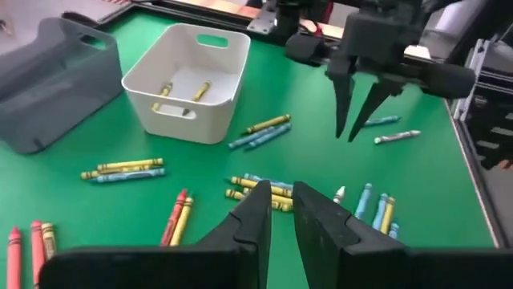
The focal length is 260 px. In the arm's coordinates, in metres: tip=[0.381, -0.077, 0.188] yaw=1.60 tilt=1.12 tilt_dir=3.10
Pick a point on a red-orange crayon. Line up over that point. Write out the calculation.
Red-orange crayon: pixel (14, 236)
Where the gripper would land: below the picture
Offset right in the picture ≈ -0.230 m
Offset up in the picture ≈ 0.051 m
Picture right, in the arm's axes = (cos(yaw), sin(yaw)) = (cos(1.60), sin(1.60)) = (-0.029, 1.000)
Picture up, in the arm's axes = (-sin(yaw), cos(yaw)) = (-1.000, -0.029)
Move = offset right × picture right + offset up × picture up = -0.230 × (-0.029, 1.000) + 0.051 × (-1.000, -0.029) = (-0.044, -0.231) m
Goal = tip + move = (0.381, -0.077) + (-0.044, -0.231) = (0.337, -0.308) m
Distance to move = √((-0.044)² + (-0.231)²) = 0.235 m
Already lined up (within 0.02 m)? 0.235 ≥ 0.02, so no
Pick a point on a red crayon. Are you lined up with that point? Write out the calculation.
Red crayon: pixel (182, 196)
Where the gripper would land: below the picture
Offset right in the picture ≈ -0.076 m
Offset up in the picture ≈ 0.109 m
Picture right, in the arm's axes = (cos(yaw), sin(yaw)) = (cos(1.60), sin(1.60)) = (-0.029, 1.000)
Picture up, in the arm's axes = (-sin(yaw), cos(yaw)) = (-1.000, -0.029)
Move = offset right × picture right + offset up × picture up = -0.076 × (-0.029, 1.000) + 0.109 × (-1.000, -0.029) = (-0.107, -0.079) m
Goal = tip + move = (0.381, -0.077) + (-0.107, -0.079) = (0.274, -0.156) m
Distance to move = √((-0.107)² + (-0.079)²) = 0.133 m
Lined up (within 0.02 m)? 0.133 ≥ 0.02, so no
